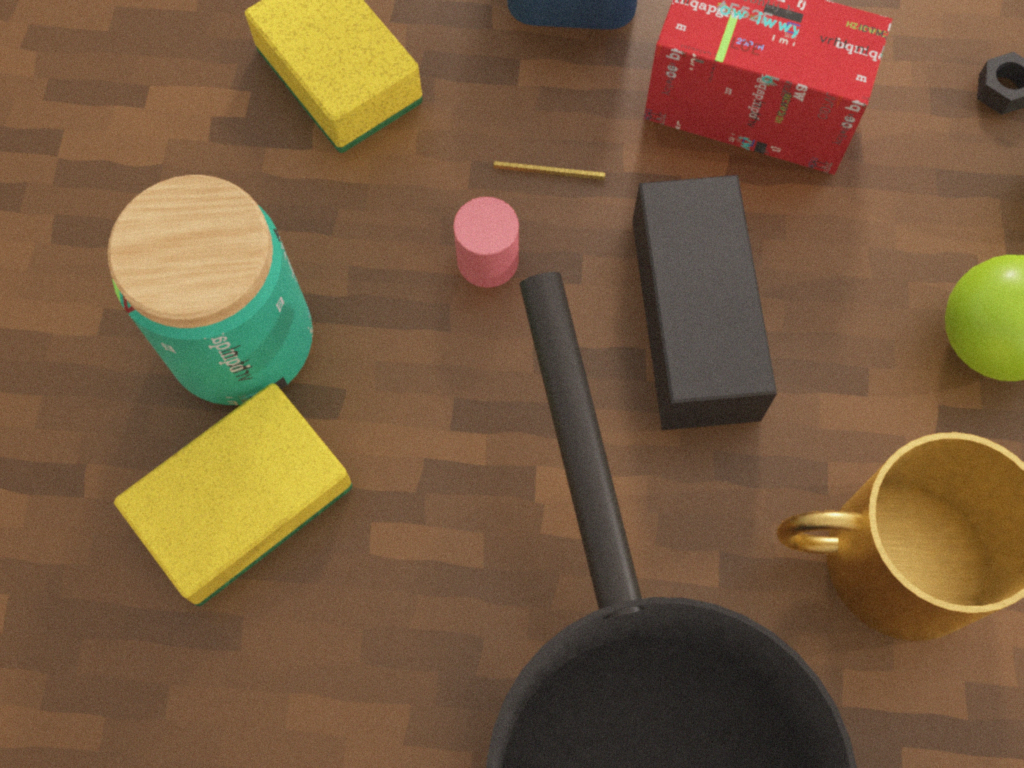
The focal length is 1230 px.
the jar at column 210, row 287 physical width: 8.4 centimeters
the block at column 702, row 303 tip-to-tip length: 14.3 centimeters
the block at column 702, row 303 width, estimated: 6.5 centimeters
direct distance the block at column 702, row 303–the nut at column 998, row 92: 25.8 centimeters
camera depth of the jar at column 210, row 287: 61.2 centimeters
